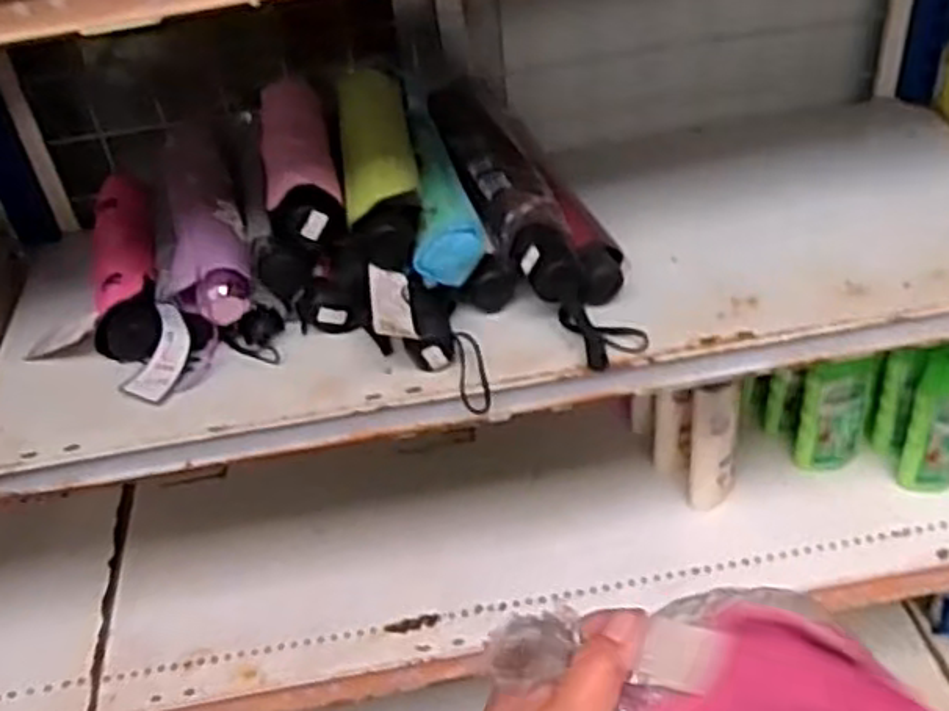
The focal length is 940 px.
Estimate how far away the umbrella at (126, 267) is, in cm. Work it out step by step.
Opposite edges: (123, 174), (127, 363)
Physical span ~ 16.3 cm
Span in the image = sqrt((127 - 123)**2 + (363 - 174)**2) = 189 px
Distance from the camera = focal length * physical span / span in the image = 940 * 16.3 / 189 = 81.1 cm
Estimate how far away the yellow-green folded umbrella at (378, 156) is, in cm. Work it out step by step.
Opposite edges: (373, 67), (387, 269)
Physical span ~ 16.8 cm
Span in the image = sqrt((387 - 373)**2 + (269 - 67)**2) = 202 px
Distance from the camera = focal length * physical span / span in the image = 940 * 16.8 / 202 = 78.2 cm
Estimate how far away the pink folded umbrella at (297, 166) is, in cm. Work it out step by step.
Opposite edges: (290, 76), (310, 253)
Physical span ~ 15.0 cm
Span in the image = sqrt((310 - 290)**2 + (253 - 76)**2) = 178 px
Distance from the camera = focal length * physical span / span in the image = 940 * 15.0 / 178 = 79.2 cm
